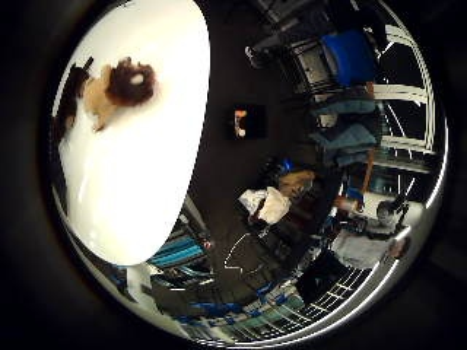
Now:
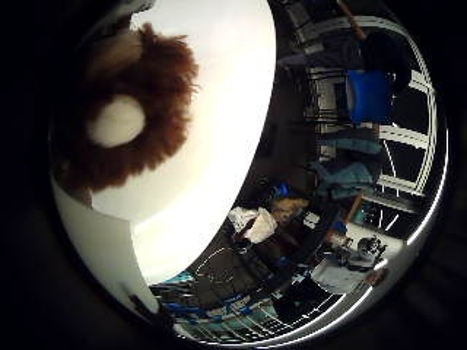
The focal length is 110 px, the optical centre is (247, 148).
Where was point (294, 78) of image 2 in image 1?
[274, 58]
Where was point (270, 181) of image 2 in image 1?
[274, 160]
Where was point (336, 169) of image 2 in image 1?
[334, 135]
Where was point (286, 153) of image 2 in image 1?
[285, 132]
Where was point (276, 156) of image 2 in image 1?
[275, 136]
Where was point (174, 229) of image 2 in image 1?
[161, 171]
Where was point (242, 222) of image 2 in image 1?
[254, 203]
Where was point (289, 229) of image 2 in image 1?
[302, 205]
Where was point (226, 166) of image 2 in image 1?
[186, 123]
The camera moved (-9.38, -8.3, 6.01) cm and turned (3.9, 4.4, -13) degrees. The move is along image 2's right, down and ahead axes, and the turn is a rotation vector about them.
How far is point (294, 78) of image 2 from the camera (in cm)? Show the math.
In image 1: (274, 58)
Lens distortion: too large to triangulate
Depth ≈ 131.3 cm
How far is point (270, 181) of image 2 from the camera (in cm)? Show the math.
In image 1: (274, 160)
Lens distortion: small
Without the rotation = (274, 160) rotated by (-3.9, -4.4, 13) degrees = (261, 172)
Disparity in x = 261 − 270 = -9 px, too small to triangulate
Depth ≈ 129.3 cm
